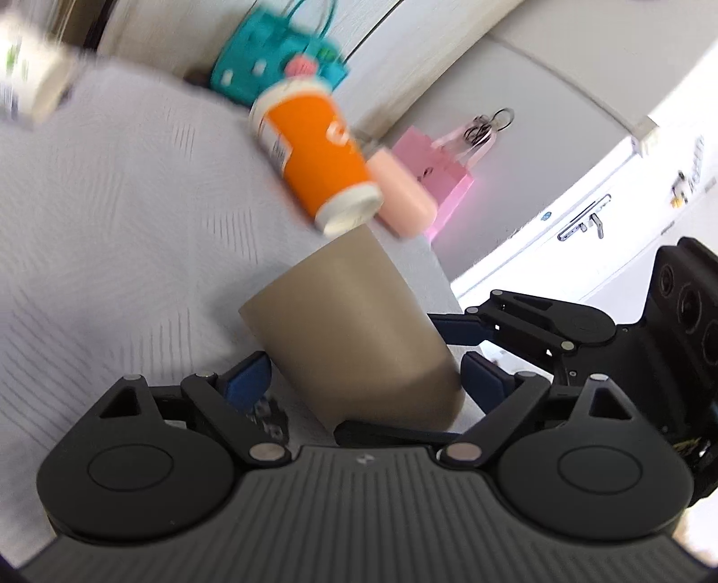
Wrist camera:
Q1. In three-dimensional space, how far apart are point (x=409, y=521) and point (x=465, y=203)? Measure in centimetres.
A1. 98.8cm

Q2. From where this photo was taken, how far away is point (x=409, y=521)? Measure in centimetres.
A2. 4.0cm

Q3. closer one? point (x=137, y=117) / point (x=224, y=403)
A3. point (x=224, y=403)

Q4. Range to point (x=465, y=203)? Measure in centimetres.
A4. 94.9cm

Q5. Determine whether point (x=325, y=416) or point (x=391, y=105) is closer to the camera.
A5. point (x=325, y=416)

Q6. If I'm looking through this camera, how far away is point (x=312, y=345)? Measure in centimetres.
A6. 12.8cm

Q7. How far are point (x=325, y=416) and point (x=312, y=345) from each other? Measure in centimetres.
A7. 3.4cm

